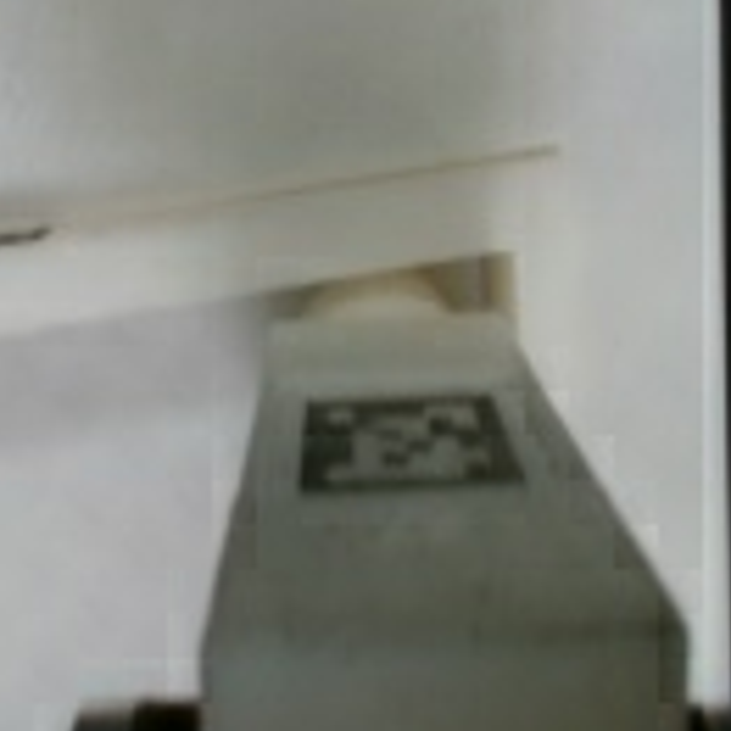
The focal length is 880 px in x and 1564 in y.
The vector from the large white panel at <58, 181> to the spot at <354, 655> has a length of 0.071 m.
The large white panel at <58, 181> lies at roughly 0.116 m from the camera.
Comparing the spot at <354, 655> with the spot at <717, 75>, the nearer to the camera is the spot at <354, 655>.
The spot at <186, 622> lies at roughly 0.151 m from the camera.
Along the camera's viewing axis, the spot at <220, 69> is 0.114 m out.
